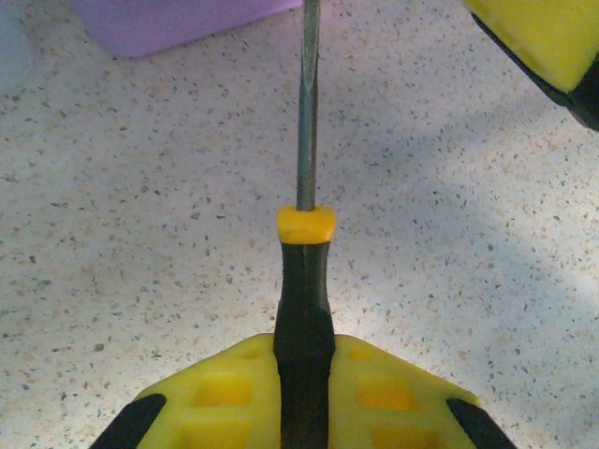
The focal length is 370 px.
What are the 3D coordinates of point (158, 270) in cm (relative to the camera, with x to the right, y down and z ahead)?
(-6.5, 2.2, 16.7)

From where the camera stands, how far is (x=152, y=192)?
0.566 feet

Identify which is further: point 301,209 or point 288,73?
point 288,73

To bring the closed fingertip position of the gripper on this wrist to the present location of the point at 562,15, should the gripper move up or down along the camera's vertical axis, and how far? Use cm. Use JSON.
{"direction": "up", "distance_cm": 8.4}

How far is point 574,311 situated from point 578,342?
0.017m

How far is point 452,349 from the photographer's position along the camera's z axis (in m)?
0.189

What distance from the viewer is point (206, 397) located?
71 millimetres

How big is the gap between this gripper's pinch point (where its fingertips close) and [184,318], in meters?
0.091

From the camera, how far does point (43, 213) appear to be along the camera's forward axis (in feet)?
0.530

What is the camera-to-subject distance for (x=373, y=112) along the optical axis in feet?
0.664

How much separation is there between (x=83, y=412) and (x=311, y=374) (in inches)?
5.05

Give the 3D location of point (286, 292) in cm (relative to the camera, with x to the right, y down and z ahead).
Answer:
(-0.3, 1.5, 8.1)

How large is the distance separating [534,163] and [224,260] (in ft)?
0.630

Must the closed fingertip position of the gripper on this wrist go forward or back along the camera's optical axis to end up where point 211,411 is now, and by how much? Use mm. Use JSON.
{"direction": "back", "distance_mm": 34}

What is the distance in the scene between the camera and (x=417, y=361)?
185 mm

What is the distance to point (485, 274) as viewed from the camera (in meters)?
0.200

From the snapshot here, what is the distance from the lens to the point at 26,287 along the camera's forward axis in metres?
0.156

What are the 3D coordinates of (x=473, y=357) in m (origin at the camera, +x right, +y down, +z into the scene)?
(0.092, 0.071, 0.191)

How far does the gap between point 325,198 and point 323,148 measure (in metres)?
0.027

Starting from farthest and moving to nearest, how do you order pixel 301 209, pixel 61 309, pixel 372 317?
pixel 372 317
pixel 61 309
pixel 301 209

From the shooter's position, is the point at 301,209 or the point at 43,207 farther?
the point at 43,207

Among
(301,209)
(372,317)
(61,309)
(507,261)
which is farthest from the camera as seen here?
(507,261)

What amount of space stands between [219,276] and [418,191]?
115mm

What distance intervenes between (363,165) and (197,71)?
9.9cm

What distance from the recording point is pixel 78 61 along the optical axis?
175 millimetres

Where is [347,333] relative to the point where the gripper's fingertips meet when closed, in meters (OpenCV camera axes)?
(0.023, 0.020, 0.087)

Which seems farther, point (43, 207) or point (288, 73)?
point (288, 73)
